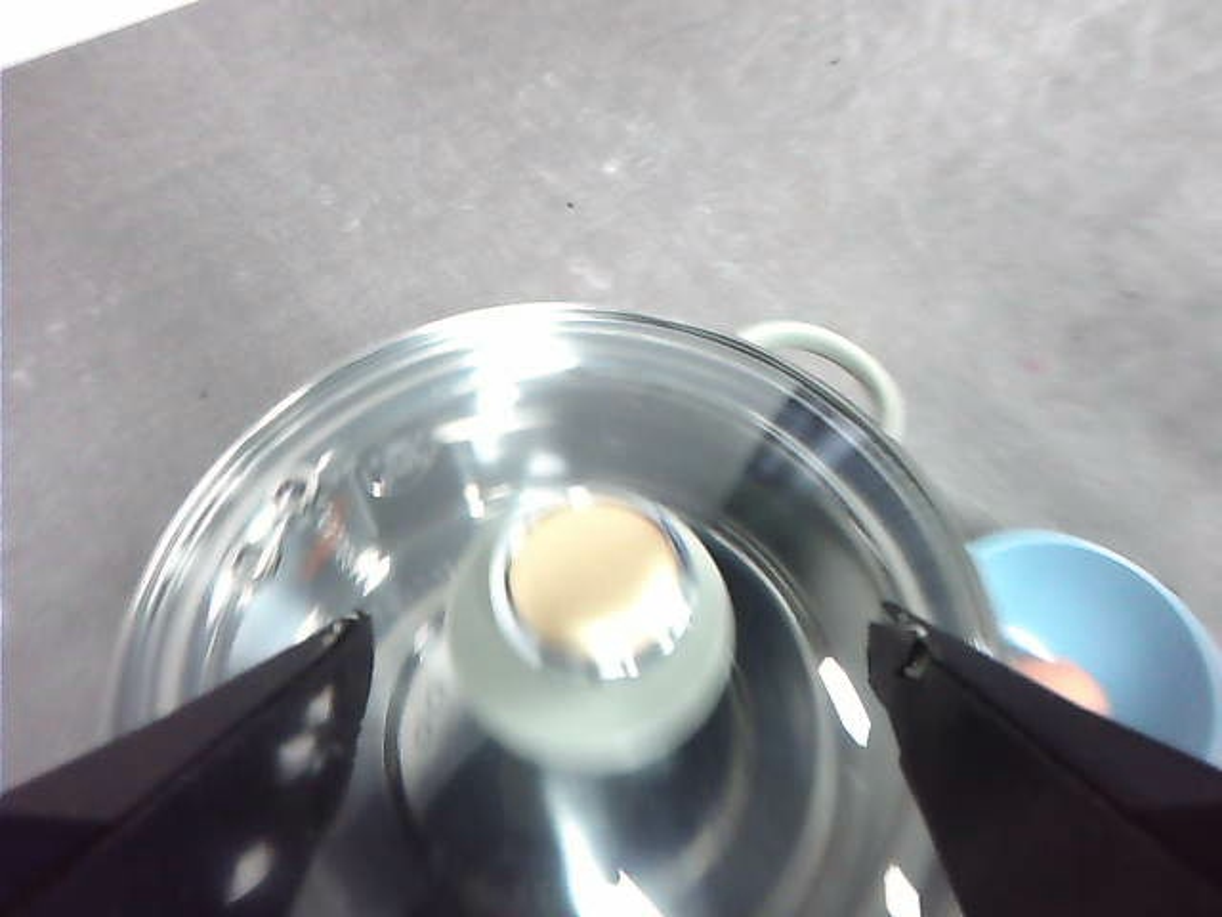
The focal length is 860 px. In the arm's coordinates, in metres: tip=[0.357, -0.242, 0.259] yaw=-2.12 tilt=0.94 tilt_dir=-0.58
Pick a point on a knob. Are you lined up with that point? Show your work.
Knob: at (592, 625)
Where the gripper would land if lowered straight down: (609, 768)
Offset right in the image ≈ -0.005 m
Offset up in the image ≈ 0.023 m
Image right, in the arm's axes = (cos(yaw), sin(yaw)) = (cos(-2.12), sin(-2.12)) = (-0.522, -0.853)
Image up, in the arm's axes = (-sin(yaw), cos(yaw)) = (0.853, -0.522)
Move = offset right * image right + offset up * image up = -0.005 * (-0.522, -0.853) + 0.023 * (0.853, -0.522) = (0.022, -0.008) m
New position = tip + move = (0.357, -0.242) + (0.022, -0.008) = (0.379, -0.250) m
Length of the move = sqrt(0.022^2 + (-0.008)^2) = 0.023 m
Lined up (within 0.02 m)? 0.023 >= 0.02, so no
